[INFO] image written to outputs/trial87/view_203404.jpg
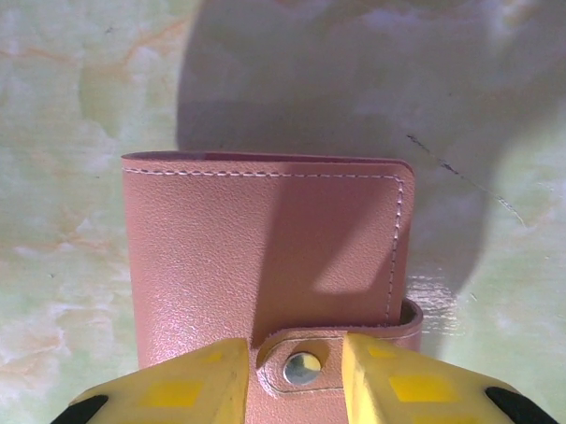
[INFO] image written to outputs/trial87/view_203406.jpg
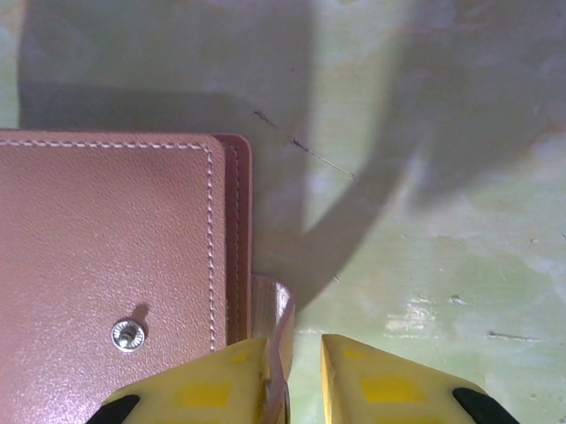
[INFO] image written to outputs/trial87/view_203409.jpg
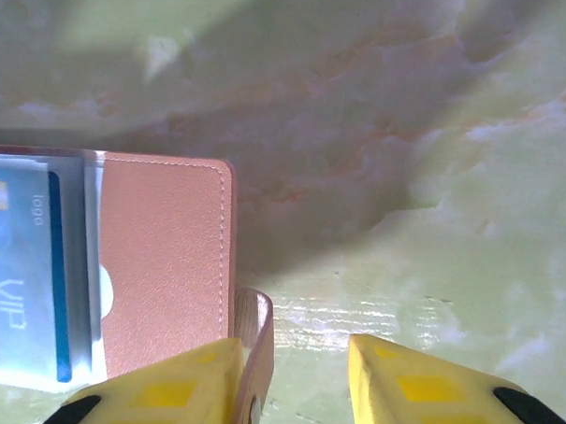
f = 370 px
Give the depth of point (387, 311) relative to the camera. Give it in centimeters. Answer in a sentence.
From where the picture was taken, point (387, 311) is about 14.6 cm away.
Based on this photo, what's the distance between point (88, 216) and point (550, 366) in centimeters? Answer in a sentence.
The distance from point (88, 216) to point (550, 366) is 19.2 cm.
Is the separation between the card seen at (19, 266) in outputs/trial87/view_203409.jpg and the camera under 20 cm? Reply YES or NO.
YES
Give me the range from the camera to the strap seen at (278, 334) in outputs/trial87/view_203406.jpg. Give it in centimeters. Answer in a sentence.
In camera coordinates, the strap seen at (278, 334) in outputs/trial87/view_203406.jpg has a depth of 10.3 cm.
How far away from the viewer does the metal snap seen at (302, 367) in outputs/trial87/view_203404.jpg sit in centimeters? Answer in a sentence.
Relative to the camera, the metal snap seen at (302, 367) in outputs/trial87/view_203404.jpg sits at a depth of 9.2 cm.
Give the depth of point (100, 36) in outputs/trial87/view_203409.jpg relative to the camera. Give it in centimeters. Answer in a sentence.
Relative to the camera, point (100, 36) in outputs/trial87/view_203409.jpg sits at a depth of 14.2 cm.
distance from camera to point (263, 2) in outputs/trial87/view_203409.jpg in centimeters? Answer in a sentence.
The camera is separated from point (263, 2) in outputs/trial87/view_203409.jpg by 13.3 cm.
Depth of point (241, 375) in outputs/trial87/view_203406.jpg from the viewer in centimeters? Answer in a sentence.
Point (241, 375) in outputs/trial87/view_203406.jpg appears at a camera distance of 7.1 cm.
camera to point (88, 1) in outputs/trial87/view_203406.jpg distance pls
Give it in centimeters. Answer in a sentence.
Seen from the camera, point (88, 1) in outputs/trial87/view_203406.jpg lies at a depth of 9.8 cm.
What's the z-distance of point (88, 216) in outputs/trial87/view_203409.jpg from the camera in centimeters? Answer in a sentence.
Point (88, 216) in outputs/trial87/view_203409.jpg has a depth from the camera of 14.2 cm.
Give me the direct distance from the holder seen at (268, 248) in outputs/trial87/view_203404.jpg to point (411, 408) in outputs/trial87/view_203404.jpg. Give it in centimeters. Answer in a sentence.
Measured in 3D, the distance from the holder seen at (268, 248) in outputs/trial87/view_203404.jpg to point (411, 408) in outputs/trial87/view_203404.jpg is 4.5 cm.
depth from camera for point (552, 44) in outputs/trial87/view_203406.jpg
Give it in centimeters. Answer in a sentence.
The range from the camera to point (552, 44) in outputs/trial87/view_203406.jpg is 8.9 cm.
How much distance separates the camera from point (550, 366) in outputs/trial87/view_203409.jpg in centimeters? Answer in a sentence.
Point (550, 366) in outputs/trial87/view_203409.jpg has a depth from the camera of 14.2 cm.
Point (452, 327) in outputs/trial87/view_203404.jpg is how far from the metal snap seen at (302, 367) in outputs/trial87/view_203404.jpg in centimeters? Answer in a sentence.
The distance of the metal snap seen at (302, 367) in outputs/trial87/view_203404.jpg from point (452, 327) in outputs/trial87/view_203404.jpg is about 5.1 cm.
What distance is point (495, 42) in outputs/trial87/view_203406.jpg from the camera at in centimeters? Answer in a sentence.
Judging by eye, point (495, 42) in outputs/trial87/view_203406.jpg is 9.0 cm from the camera.
